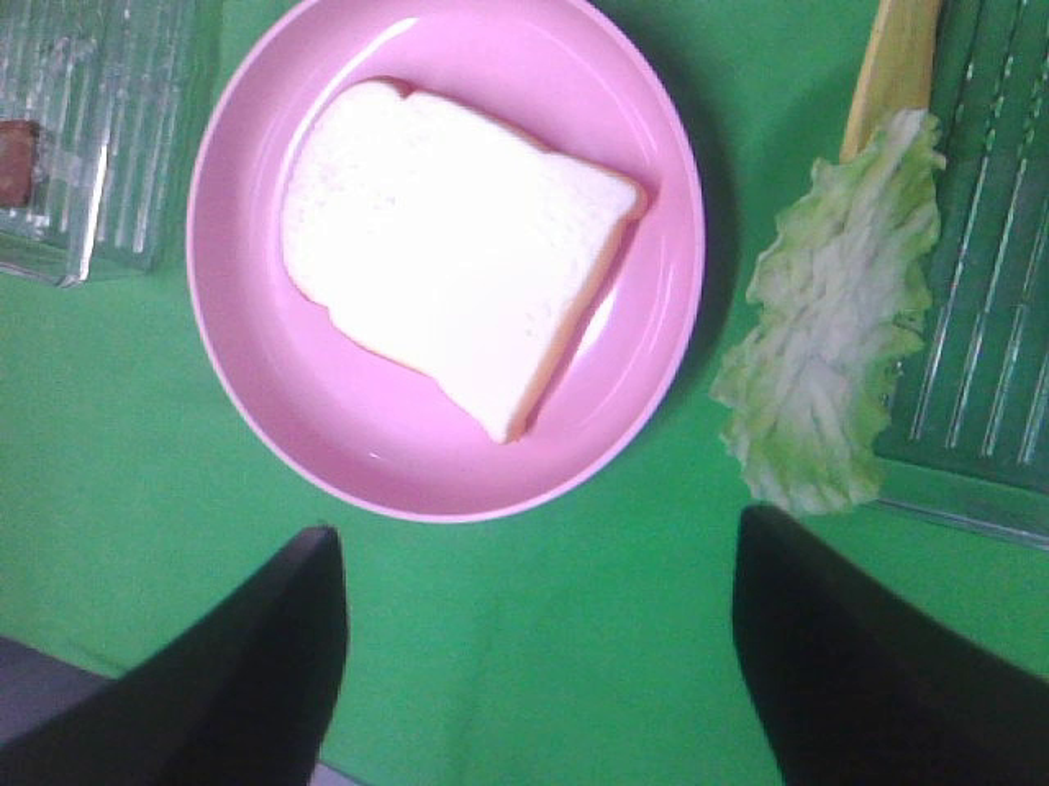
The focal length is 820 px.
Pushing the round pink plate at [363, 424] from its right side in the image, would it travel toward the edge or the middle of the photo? The edge.
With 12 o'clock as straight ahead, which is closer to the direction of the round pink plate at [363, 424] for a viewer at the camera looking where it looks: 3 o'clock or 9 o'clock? 9 o'clock.
